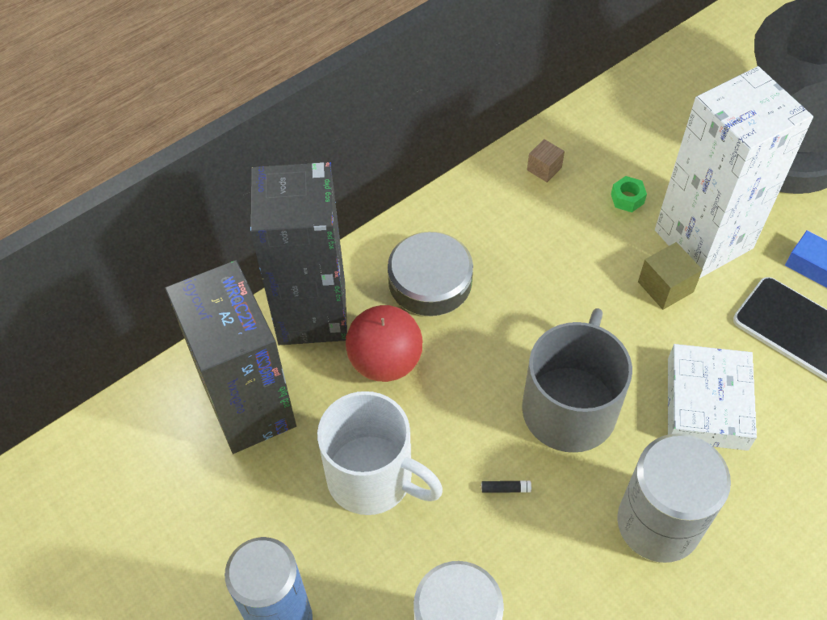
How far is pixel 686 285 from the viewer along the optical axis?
1.019 meters

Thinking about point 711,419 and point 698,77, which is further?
point 698,77

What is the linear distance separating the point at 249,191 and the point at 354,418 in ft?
0.973

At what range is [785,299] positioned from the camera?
102.9cm

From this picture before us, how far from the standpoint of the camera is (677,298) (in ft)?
3.388

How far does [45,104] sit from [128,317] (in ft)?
3.620

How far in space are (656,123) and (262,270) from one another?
0.512 m

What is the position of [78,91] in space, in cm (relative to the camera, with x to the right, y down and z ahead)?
(-66.2, -43.2, 204.5)

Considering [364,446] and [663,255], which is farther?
[663,255]

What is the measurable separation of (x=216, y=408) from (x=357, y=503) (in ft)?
0.482

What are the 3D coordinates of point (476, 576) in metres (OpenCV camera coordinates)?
(0.047, 0.197, 0.768)

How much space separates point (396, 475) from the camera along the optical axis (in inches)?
34.53

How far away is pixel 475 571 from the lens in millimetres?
769

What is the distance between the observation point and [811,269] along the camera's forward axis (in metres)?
1.040

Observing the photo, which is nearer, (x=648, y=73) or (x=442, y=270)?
(x=442, y=270)

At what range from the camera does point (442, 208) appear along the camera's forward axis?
110.6cm

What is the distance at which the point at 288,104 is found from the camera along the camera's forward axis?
1.027 m
